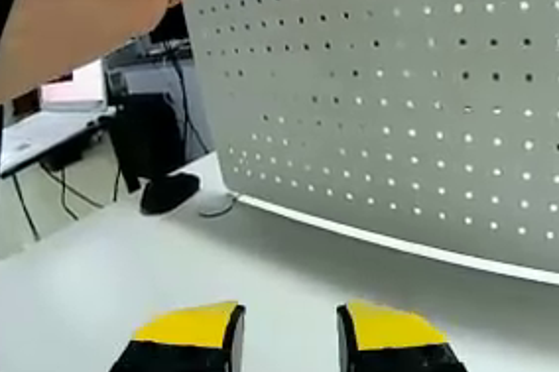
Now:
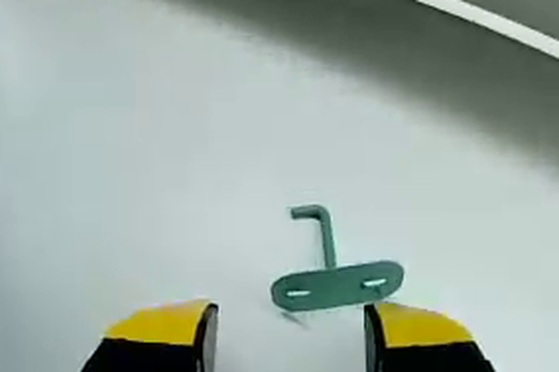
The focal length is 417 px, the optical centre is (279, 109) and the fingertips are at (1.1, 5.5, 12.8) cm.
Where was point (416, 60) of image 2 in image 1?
[460, 308]
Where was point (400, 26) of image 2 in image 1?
[452, 285]
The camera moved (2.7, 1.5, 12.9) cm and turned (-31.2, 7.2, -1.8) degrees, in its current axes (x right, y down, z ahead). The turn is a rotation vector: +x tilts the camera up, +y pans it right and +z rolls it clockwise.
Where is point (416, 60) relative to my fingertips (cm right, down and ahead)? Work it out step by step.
In image 1: (460, 308)
Lens distortion: too large to triangulate
Depth by eye ≈ 21.9 cm
Right of the camera ≈ 7.5 cm
Down from the camera ≈ -2.7 cm
Offset = (right, down, depth) − fingertips = (7.5, -2.7, 21.9) − (1.1, 5.5, 12.8) = (6.4, -8.2, 9.1) cm
Would closing now pinch that exact spot? no
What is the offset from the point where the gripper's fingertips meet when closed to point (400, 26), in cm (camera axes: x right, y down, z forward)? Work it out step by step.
In image 1: (452, 285)
Lens distortion: too large to triangulate
Depth by eye ≈ 24.0 cm
Right of the camera ≈ 7.3 cm
Down from the camera ≈ -5.0 cm
Offset = (right, down, depth) − fingertips = (7.3, -5.0, 24.0) − (1.1, 5.5, 12.8) = (6.2, -10.5, 11.2) cm
Would closing now pinch that exact spot? no
